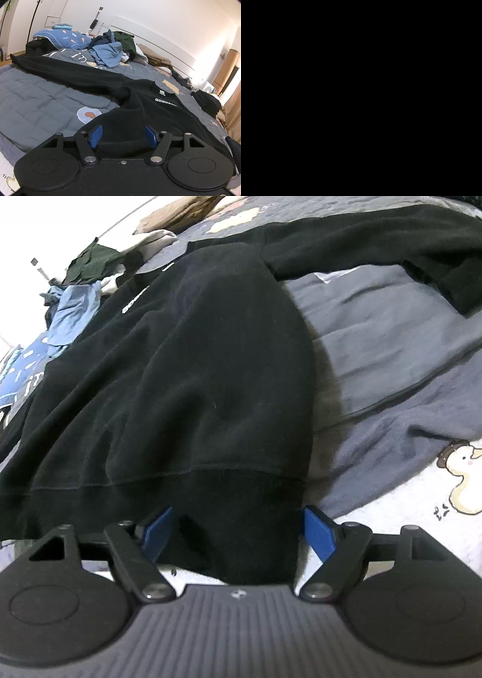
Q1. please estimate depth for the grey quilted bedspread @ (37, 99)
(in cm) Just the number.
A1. 22.6

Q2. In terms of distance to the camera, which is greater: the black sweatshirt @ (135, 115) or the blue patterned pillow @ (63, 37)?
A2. blue patterned pillow

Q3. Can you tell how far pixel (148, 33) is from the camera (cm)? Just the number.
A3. 156.4

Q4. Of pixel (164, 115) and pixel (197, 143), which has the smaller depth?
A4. pixel (197, 143)

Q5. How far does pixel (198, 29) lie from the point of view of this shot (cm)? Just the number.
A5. 138.0

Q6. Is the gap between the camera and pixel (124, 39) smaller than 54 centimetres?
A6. no

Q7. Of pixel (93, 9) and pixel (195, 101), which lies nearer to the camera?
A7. pixel (195, 101)

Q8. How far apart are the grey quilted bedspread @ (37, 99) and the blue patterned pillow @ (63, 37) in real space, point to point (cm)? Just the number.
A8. 68.0

